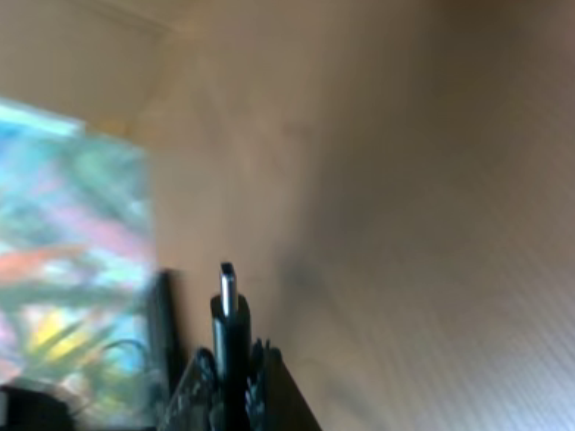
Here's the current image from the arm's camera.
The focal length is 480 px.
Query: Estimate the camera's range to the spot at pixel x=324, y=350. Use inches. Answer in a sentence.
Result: Measured from the camera, the spot at pixel x=324, y=350 is 11.7 inches away.
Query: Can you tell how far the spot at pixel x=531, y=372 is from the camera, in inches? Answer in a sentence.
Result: The spot at pixel x=531, y=372 is at a depth of 7.7 inches.
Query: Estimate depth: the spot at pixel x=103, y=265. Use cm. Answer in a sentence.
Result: The spot at pixel x=103, y=265 is at a depth of 101.0 centimetres.
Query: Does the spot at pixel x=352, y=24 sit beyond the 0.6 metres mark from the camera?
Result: Nope
